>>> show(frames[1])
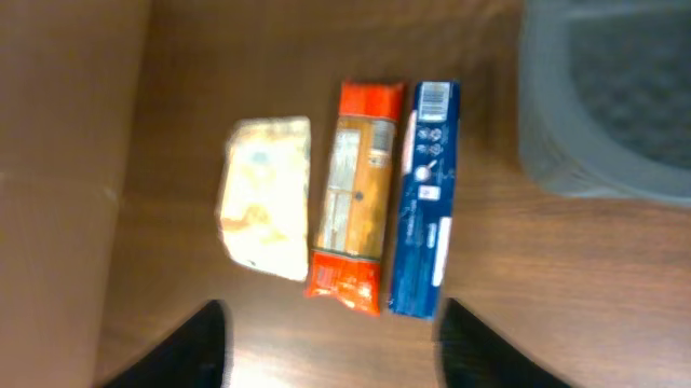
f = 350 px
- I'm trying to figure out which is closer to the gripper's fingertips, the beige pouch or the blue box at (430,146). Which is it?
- the blue box
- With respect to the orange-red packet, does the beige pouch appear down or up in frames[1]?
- up
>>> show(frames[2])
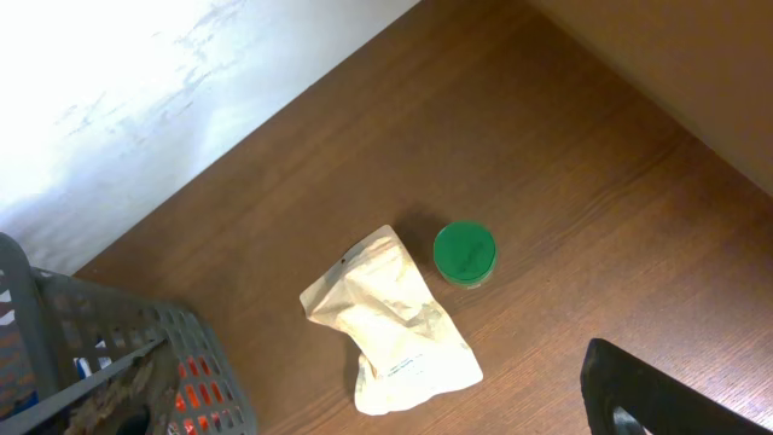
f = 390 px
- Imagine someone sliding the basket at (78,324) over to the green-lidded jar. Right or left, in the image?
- right
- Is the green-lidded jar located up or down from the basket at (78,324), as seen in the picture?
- up
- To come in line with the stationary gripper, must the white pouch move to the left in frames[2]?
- no
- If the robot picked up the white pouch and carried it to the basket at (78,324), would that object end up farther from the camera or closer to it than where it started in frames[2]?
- closer
